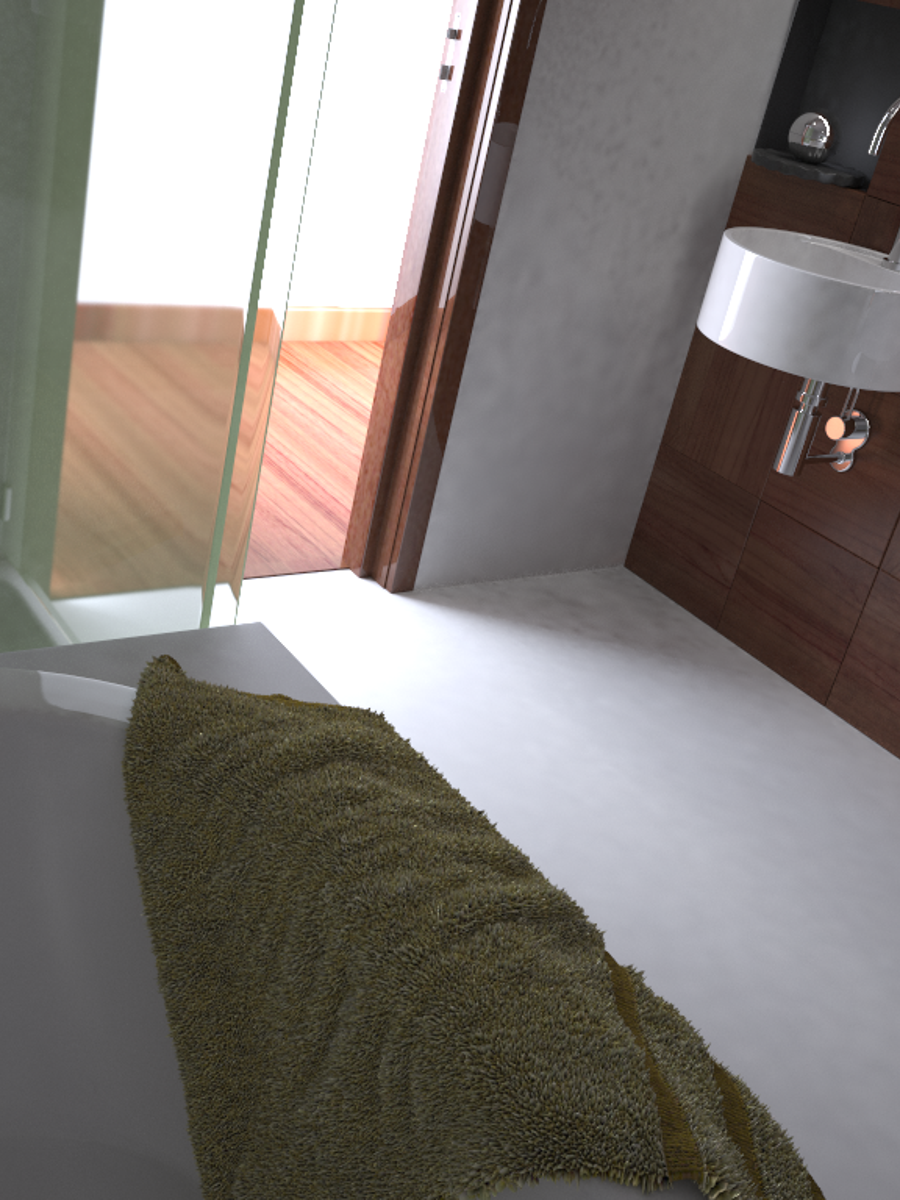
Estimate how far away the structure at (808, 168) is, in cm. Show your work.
Edge pixels: (751, 154), (867, 183)
Real size ≈ 23.4 cm
Apparent size = sqrt((867 - 751)^2 + (183 - 154)^2) = 120 px
Focal length ≈ 1390 px
Distance from the camera = focal length * real size / apparent size = 1390 * 23.4 / 120 = 271.0 cm
